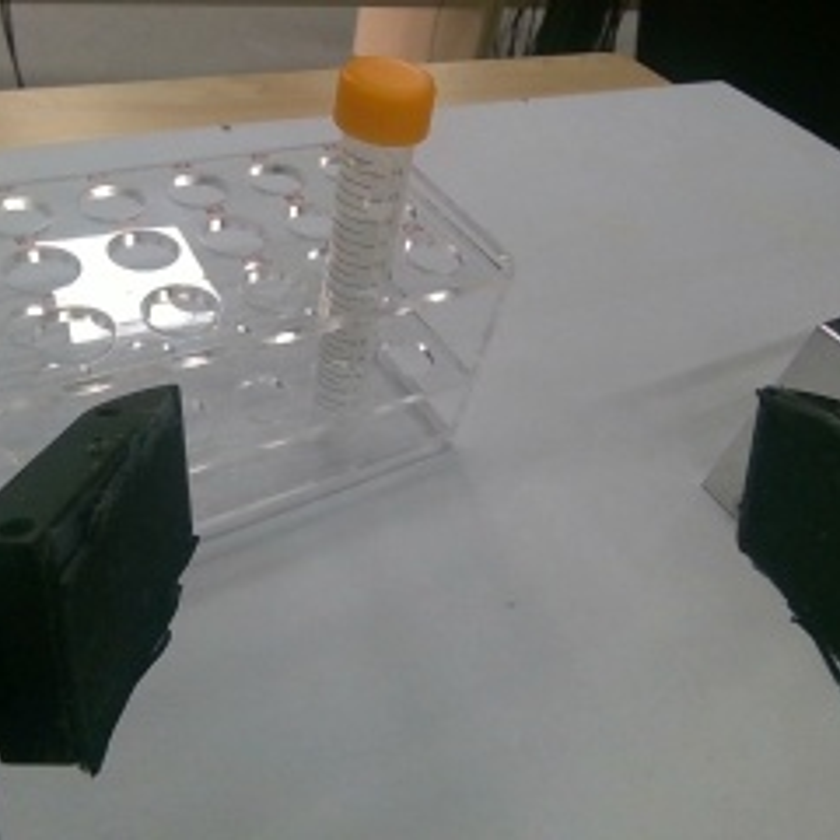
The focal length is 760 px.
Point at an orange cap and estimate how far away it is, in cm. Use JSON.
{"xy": [386, 89], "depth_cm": 15.4}
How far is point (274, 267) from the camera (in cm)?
18.6
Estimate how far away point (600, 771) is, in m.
0.19
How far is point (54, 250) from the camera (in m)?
0.18
